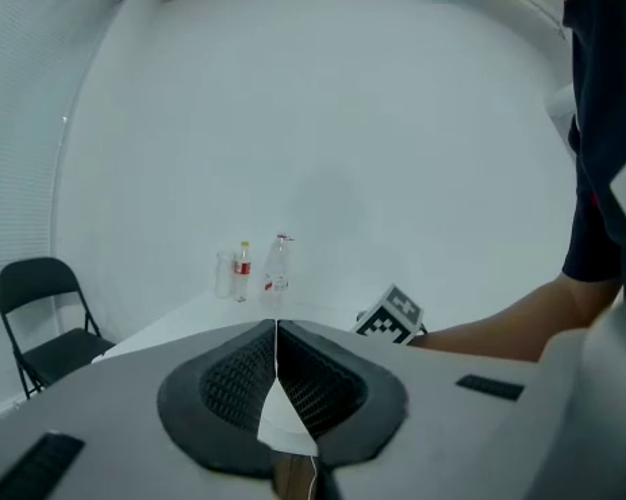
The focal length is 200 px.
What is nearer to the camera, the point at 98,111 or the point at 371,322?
the point at 371,322

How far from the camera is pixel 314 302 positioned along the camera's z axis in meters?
0.85

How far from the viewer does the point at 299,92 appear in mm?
730

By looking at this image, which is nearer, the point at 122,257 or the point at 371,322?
the point at 371,322

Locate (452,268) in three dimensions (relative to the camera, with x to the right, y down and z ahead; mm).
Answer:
(613, 93, 848)

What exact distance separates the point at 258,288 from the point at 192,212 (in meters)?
0.44

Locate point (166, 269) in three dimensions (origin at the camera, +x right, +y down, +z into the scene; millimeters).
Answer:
(-672, 112, 805)

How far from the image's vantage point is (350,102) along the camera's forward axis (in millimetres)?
742

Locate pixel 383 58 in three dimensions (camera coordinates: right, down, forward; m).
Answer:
(0.380, -0.881, 0.716)

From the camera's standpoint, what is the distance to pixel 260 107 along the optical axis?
2.406 ft

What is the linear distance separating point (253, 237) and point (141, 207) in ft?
2.01

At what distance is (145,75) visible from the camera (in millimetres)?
666

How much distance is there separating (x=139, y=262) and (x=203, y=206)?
467mm

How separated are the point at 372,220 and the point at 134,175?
1.17 m

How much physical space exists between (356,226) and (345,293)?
0.907 ft

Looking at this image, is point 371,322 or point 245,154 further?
point 245,154

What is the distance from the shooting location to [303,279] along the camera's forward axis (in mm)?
832

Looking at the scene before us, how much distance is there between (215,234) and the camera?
2.604 feet

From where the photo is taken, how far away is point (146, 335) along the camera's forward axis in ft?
1.39

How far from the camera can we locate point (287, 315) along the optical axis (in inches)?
30.93

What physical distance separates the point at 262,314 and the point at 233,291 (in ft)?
0.55
